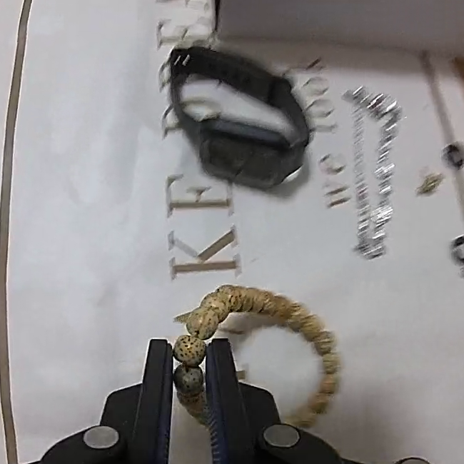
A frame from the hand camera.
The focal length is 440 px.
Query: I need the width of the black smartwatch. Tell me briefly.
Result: My estimate is 64 mm.
